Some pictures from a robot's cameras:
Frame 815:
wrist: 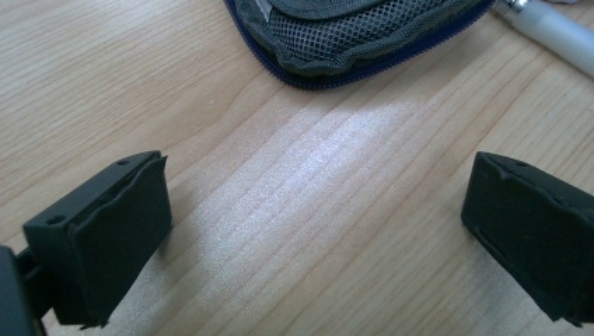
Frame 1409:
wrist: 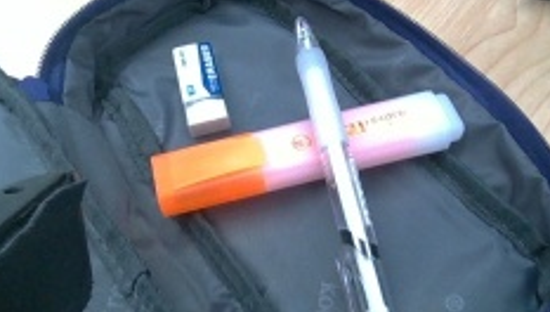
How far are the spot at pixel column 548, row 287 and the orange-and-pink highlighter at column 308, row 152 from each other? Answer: 98 mm
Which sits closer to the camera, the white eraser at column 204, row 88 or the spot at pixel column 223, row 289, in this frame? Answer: the spot at pixel column 223, row 289
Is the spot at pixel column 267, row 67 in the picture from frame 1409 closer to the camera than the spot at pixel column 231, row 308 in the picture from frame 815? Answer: no
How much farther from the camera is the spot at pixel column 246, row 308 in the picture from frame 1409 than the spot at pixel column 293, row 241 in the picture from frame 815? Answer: 86 mm
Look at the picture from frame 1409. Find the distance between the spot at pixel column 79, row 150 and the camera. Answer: 200 mm
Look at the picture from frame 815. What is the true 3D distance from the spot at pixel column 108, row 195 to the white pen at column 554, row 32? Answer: 163 mm
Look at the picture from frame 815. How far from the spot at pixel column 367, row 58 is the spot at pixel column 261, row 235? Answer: 69 mm
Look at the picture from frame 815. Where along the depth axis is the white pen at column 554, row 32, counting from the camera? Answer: 119 mm
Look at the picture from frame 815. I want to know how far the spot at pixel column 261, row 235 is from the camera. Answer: 95 mm
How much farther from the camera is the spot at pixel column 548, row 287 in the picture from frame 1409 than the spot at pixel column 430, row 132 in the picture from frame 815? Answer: 60 mm
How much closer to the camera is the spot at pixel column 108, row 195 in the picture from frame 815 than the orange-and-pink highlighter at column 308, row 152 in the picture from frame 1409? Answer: 129 mm
